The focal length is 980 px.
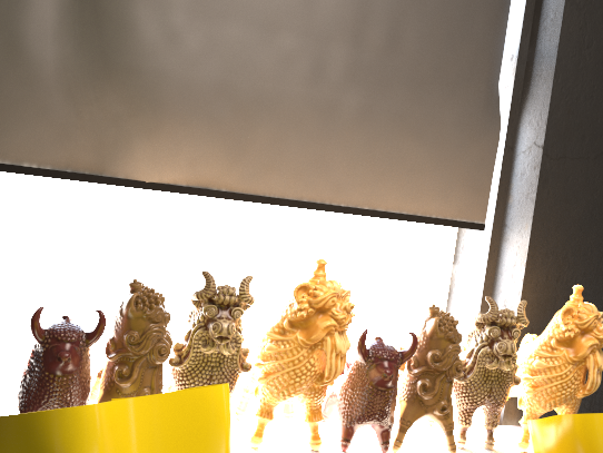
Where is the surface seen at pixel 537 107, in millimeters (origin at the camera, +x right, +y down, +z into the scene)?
(1003, -504, 4116)

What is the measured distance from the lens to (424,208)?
13.6 feet

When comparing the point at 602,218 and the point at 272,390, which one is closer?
the point at 272,390

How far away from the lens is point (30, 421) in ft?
7.40

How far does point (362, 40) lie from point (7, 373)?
73.3 inches

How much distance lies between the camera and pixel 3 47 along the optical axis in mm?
3435

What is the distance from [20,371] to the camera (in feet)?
12.4

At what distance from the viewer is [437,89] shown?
13.4ft

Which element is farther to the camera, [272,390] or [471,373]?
[471,373]

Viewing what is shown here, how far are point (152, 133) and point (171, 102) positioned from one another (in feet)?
0.43

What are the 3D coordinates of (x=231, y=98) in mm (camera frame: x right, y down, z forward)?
(-266, -490, 3752)

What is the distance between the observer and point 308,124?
3887 millimetres

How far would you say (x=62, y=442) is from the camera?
88.6 inches

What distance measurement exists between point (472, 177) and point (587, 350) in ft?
3.04

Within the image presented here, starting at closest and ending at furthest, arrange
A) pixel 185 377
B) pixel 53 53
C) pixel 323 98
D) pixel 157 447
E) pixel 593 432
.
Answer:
pixel 157 447
pixel 593 432
pixel 185 377
pixel 53 53
pixel 323 98

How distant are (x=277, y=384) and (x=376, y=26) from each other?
60.3 inches

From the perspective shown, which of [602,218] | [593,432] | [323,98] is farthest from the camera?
[602,218]

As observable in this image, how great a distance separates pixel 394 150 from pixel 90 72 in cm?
127

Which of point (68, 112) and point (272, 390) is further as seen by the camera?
point (68, 112)

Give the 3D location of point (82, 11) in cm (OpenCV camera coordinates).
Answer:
(-79, -77, 353)

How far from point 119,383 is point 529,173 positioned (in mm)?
1972

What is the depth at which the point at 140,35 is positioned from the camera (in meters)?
3.58

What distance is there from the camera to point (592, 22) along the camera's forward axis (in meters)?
4.07
